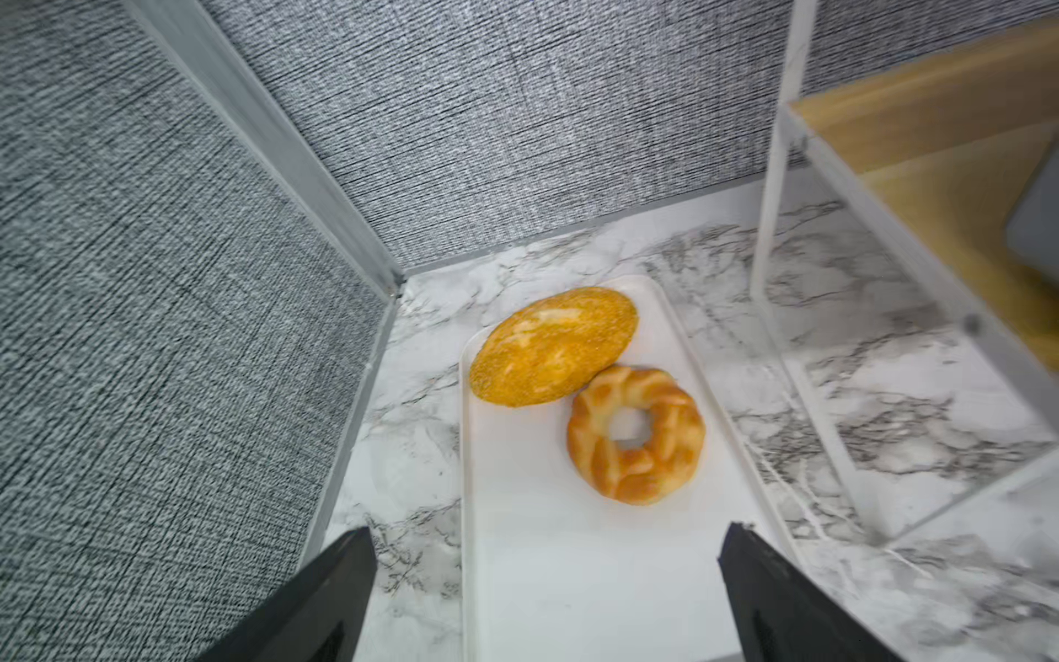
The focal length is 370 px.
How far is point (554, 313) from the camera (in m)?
0.320
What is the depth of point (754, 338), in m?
0.306
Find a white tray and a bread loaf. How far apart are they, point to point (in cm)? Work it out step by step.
White tray: at (544, 572), depth ≈ 25.5 cm
Bread loaf: at (552, 347), depth ≈ 30.5 cm
Offset in the image plane ≈ 14.4 cm
Depth offset = 30.5 - 25.5 = 5.0 cm
Straight-line distance = √(offset in the image plane² + depth offset²) = √(14.4² + 5.0²) = 15.2 cm
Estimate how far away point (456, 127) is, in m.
0.448
